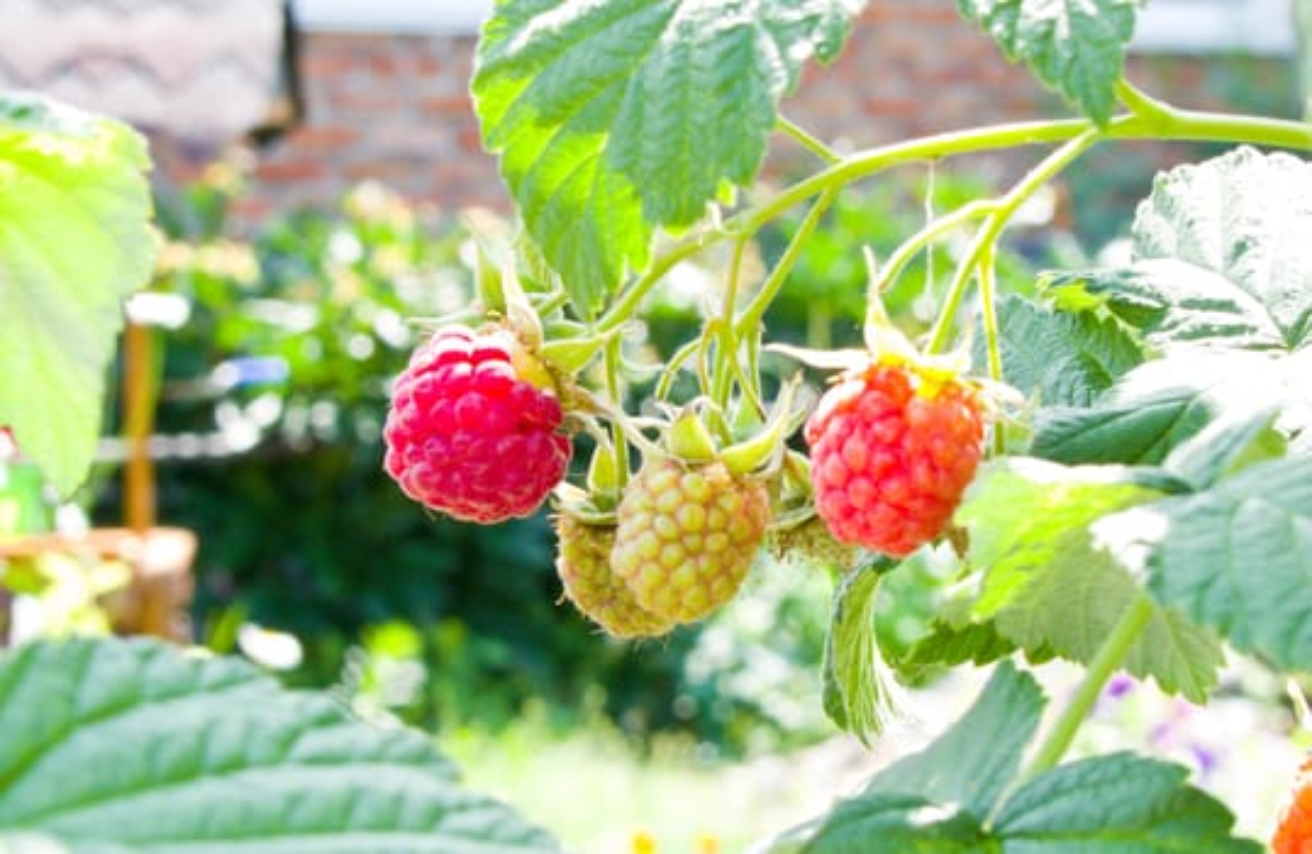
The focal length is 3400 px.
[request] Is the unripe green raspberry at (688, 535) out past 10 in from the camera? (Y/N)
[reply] Y
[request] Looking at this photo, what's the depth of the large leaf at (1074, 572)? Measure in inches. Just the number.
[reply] 13.5
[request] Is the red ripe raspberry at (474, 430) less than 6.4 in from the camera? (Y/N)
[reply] N
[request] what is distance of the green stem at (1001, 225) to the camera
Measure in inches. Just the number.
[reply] 14.1
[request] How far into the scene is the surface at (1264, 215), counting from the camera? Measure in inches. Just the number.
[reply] 15.9
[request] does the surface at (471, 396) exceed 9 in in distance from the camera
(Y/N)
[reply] Y
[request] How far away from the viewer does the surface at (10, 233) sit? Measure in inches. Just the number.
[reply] 16.1
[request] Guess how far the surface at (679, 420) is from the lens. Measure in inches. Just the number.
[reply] 14.7
